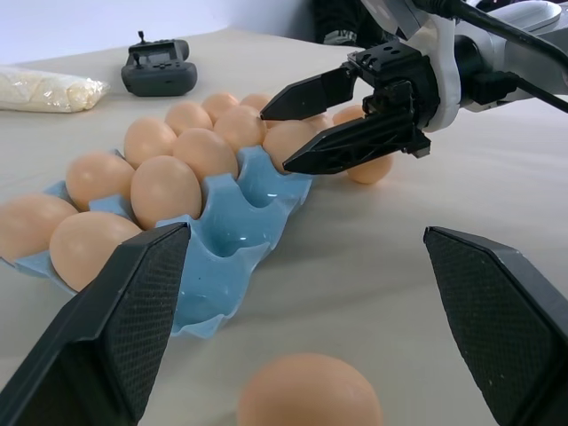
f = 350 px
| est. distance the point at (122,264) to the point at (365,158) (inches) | 6.3 |
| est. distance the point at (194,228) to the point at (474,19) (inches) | 6.7 |
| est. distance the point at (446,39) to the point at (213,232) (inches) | 6.6 |
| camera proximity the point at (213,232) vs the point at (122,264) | point at (122,264) |
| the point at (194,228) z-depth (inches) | 7.1 |
